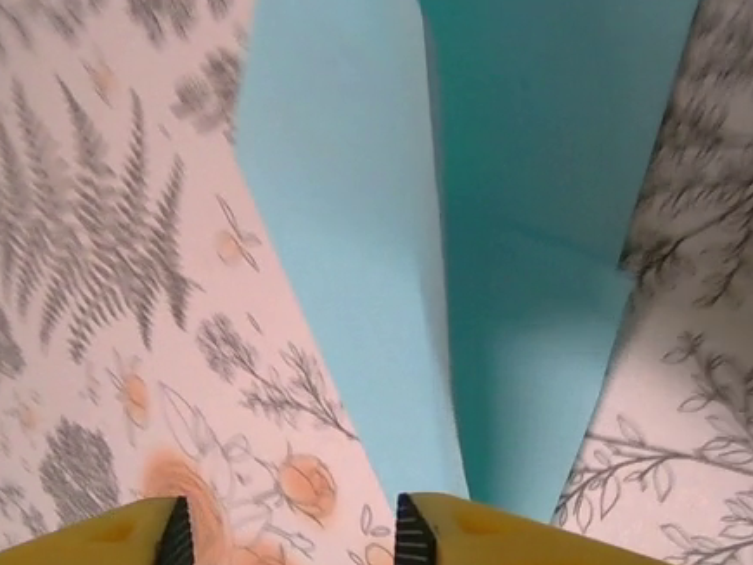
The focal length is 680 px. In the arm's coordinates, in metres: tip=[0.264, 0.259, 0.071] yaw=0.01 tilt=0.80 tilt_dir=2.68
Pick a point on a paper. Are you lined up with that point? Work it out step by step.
Paper: at (508, 113)
Spot straight below the gripper: (492, 415)
Gap right in the image: about 0.003 m
Gap up in the image: about 0.060 m
Image right, in the arm's axes = (cos(yaw), sin(yaw)) = (cos(0.01), sin(0.01)) = (1.000, 0.010)
Image up, in the arm's axes = (-sin(yaw), cos(yaw)) = (-0.010, 1.000)
Move = gap right * image right + gap up * image up = 0.003 * (1.000, 0.010) + 0.060 * (-0.010, 1.000) = (0.002, 0.060) m
New position = tip + move = (0.264, 0.259) + (0.002, 0.060) = (0.266, 0.319) m
Length of the move = sqrt(0.002^2 + 0.060^2) = 0.060 m
Lined up (within 0.02 m)? 0.060 >= 0.02, so no
